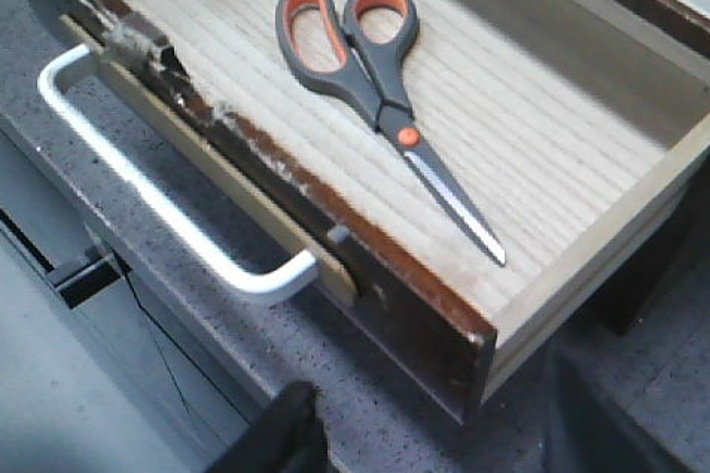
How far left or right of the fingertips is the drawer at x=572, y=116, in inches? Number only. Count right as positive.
2.7
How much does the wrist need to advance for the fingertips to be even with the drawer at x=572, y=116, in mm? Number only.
266
